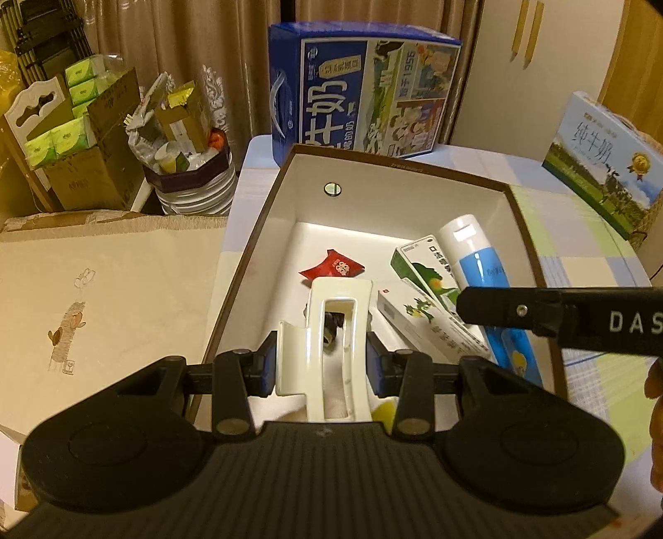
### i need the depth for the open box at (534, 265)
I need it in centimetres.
22.7

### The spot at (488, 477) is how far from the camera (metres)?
0.040

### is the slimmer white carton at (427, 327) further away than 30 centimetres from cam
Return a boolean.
False

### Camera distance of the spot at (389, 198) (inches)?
13.2

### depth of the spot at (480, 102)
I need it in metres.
1.037

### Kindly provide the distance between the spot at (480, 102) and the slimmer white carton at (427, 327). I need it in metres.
1.197

